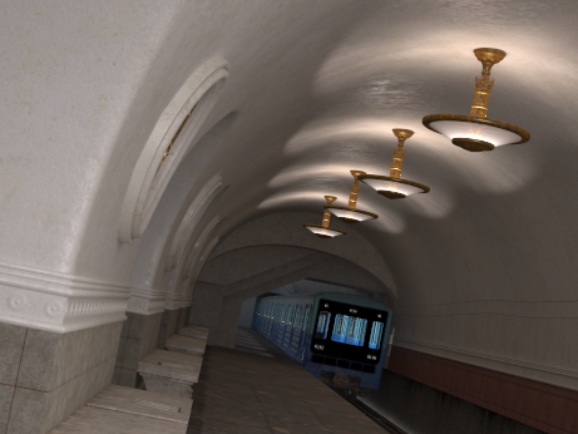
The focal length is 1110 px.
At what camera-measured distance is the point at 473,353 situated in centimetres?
2088

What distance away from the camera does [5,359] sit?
4.77 m

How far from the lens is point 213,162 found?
11.0 meters

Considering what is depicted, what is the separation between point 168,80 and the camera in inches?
216

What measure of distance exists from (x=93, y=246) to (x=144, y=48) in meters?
1.12

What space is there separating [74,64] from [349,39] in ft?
16.1

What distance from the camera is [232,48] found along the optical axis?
6.68 m

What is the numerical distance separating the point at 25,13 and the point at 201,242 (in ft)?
43.9

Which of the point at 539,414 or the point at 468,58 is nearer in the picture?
the point at 468,58

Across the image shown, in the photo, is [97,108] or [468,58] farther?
[468,58]

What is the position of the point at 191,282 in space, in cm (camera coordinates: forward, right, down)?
(2416, -213, 144)

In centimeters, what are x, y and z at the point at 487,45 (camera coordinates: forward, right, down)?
(1031, 182, -157)

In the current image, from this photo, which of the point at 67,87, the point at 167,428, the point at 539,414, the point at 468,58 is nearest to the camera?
the point at 67,87

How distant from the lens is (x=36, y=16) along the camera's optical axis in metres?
4.65

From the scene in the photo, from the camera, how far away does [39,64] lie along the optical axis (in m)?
4.74

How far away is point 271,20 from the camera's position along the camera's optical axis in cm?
693

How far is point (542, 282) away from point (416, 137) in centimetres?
298

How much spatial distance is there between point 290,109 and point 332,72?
4.25 ft

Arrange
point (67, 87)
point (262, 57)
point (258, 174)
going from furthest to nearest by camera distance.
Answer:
point (258, 174) → point (262, 57) → point (67, 87)

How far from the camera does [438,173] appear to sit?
17597 millimetres

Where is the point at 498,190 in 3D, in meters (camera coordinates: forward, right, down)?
(16.03, 3.00, -0.38)

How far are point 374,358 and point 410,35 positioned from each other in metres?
20.8

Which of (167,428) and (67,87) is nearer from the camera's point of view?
(67,87)
